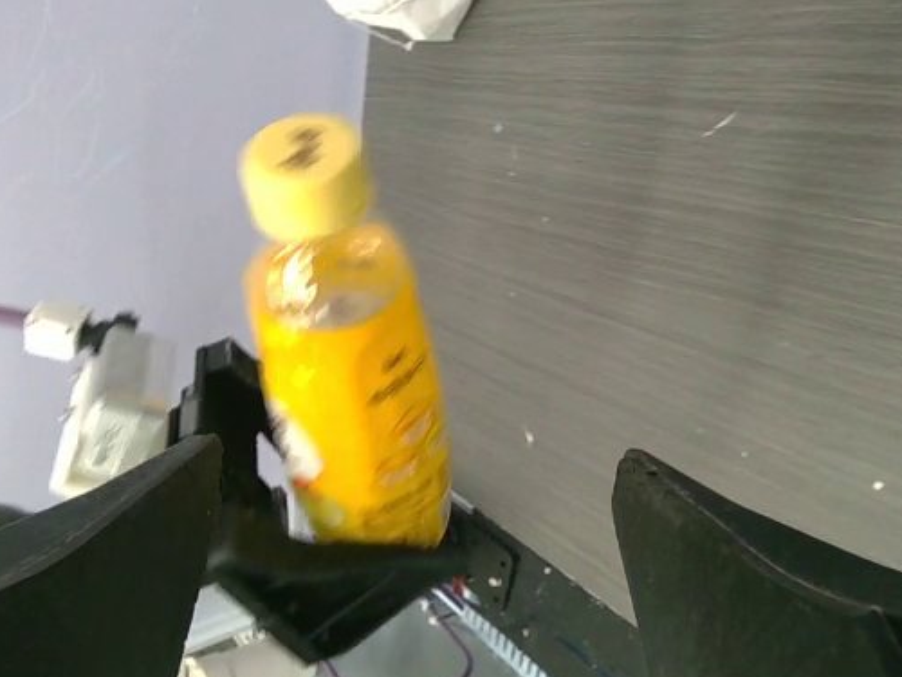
Input: To centre the yellow cap located at (x=305, y=177) in the photo, should the yellow cap located at (x=305, y=177) be slid right or left, as seen from the camera?
Output: Right.
Input: Before grasping, the arm should get the yellow cap located at (x=305, y=177) into the image centre. Should the camera yaw right or left?
Output: Left.
Input: Measuring in pixels up from the bottom edge of the photo, is the yellow cap located at (x=305, y=177) at a lesser height than the yellow bottle located at (x=334, y=307)?
Output: No.
